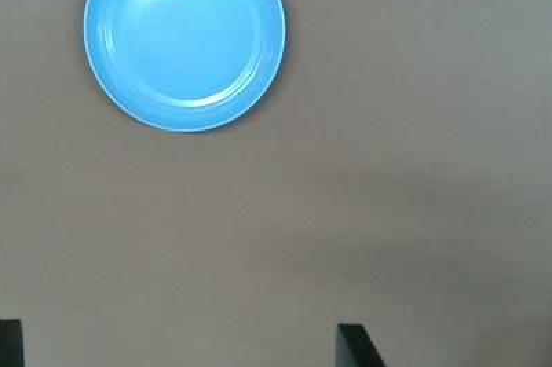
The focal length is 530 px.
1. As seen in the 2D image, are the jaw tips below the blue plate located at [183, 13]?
yes
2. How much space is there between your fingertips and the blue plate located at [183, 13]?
418 mm
